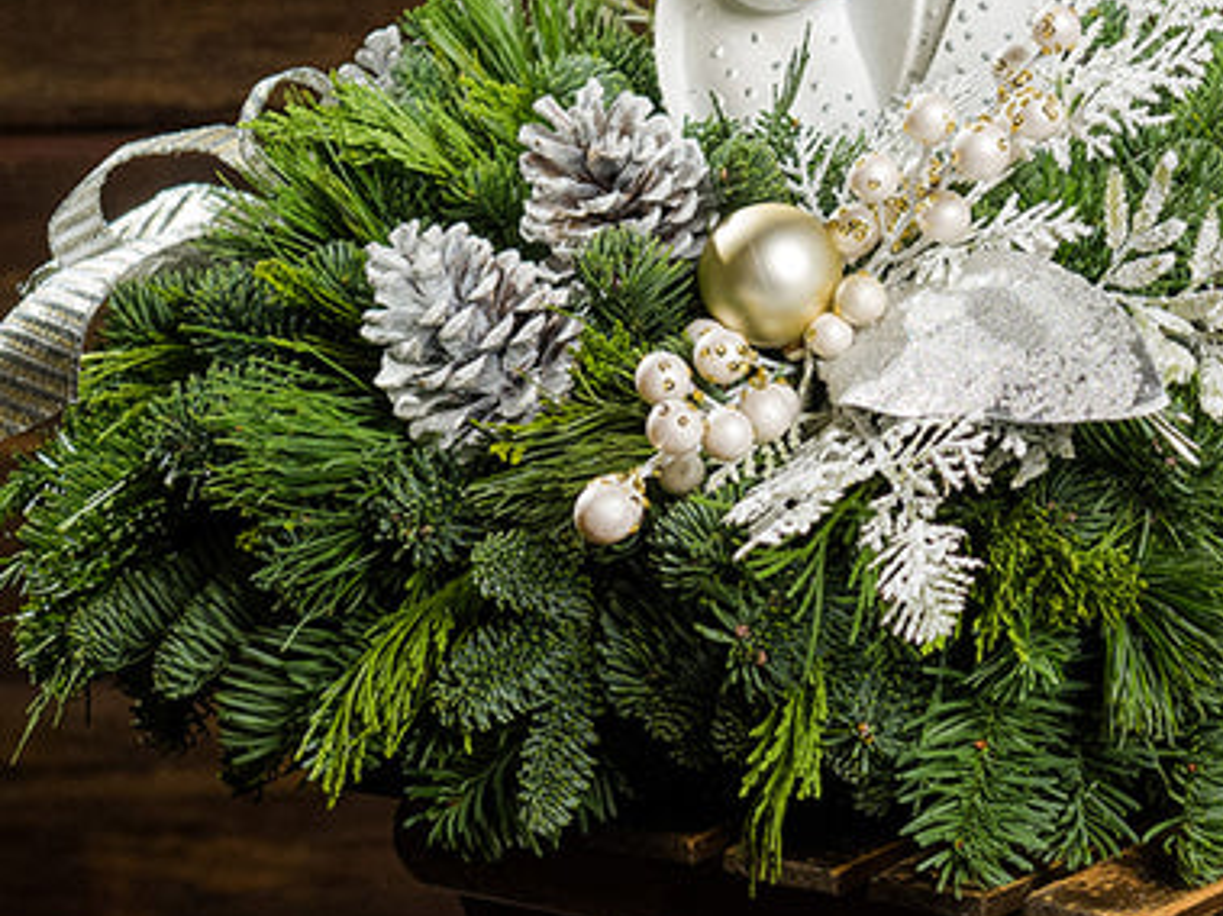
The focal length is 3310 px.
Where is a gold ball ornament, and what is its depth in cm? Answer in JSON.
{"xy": [769, 272], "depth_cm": 108.9}
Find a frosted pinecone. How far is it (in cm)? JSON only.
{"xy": [466, 330], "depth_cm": 109.6}
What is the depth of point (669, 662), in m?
1.09
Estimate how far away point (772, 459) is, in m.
1.08
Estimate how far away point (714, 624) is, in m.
1.08
